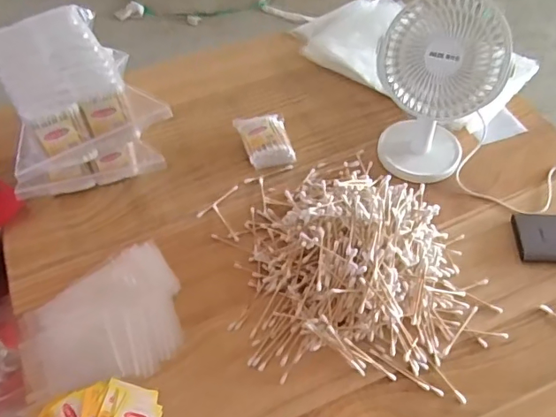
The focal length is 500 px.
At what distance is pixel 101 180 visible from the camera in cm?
68.8

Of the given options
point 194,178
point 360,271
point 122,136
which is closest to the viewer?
point 360,271

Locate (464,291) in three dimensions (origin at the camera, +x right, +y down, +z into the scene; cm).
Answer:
(21.9, 9.8, 57.4)

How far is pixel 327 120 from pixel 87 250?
1.294 feet

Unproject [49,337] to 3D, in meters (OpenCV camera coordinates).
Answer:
(-0.232, 0.131, 0.511)

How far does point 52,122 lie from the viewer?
573 millimetres

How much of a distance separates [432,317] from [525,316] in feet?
0.366

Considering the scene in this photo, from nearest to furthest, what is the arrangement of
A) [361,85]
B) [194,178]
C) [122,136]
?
[122,136] → [194,178] → [361,85]

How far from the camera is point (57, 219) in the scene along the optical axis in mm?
656

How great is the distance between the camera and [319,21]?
3.071ft

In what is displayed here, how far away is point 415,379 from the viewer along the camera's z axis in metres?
0.507

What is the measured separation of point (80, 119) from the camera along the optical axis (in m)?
0.594

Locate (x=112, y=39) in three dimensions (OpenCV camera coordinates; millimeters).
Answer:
(-600, -613, 1886)

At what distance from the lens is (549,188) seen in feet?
2.177

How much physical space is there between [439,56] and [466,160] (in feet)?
0.607

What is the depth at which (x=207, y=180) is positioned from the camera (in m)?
0.707

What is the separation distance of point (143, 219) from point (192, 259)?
0.107 m

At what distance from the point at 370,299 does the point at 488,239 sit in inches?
8.07

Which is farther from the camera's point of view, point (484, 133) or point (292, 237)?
point (484, 133)

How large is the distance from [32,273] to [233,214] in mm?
253

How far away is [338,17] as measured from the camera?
3.103 ft

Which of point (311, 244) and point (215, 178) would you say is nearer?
point (311, 244)
